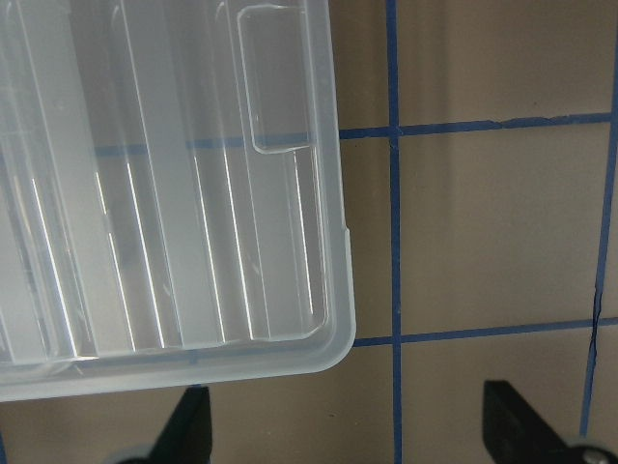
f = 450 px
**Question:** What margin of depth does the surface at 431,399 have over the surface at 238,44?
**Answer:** About 10.8 cm.

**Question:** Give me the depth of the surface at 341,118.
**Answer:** About 46.5 cm.

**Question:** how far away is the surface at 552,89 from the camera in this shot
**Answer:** About 46.4 cm.

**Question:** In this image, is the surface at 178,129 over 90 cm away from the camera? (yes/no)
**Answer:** No.

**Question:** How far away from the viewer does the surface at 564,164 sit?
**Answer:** About 48.4 cm.

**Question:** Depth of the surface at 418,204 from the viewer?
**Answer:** About 48.9 cm.

